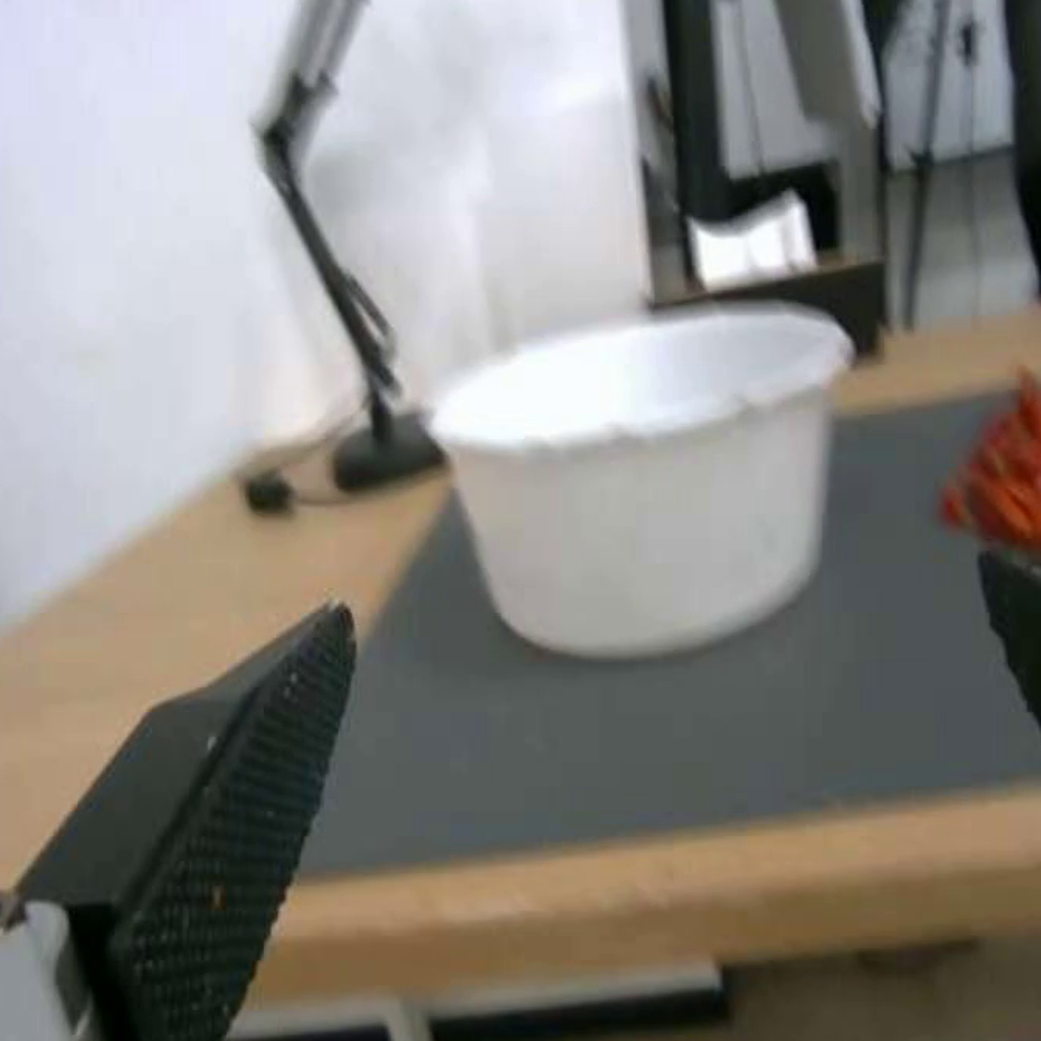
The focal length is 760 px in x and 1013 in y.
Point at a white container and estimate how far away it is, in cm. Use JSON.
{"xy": [643, 461], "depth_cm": 33.1}
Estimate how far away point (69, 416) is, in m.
0.952
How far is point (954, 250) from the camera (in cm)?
271.4
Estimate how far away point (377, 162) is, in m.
0.841
